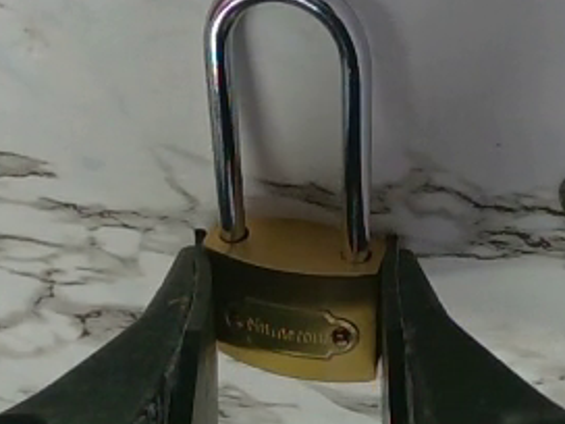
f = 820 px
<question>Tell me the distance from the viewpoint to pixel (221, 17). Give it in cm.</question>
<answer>approx. 11.1 centimetres</answer>
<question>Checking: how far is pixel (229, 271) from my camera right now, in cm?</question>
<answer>approx. 12.9 centimetres</answer>
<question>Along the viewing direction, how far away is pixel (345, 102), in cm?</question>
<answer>approx. 11.8 centimetres</answer>
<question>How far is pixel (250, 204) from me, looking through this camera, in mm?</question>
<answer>approx. 144 millimetres</answer>
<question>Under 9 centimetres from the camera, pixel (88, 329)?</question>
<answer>no</answer>
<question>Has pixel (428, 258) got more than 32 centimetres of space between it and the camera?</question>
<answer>no</answer>
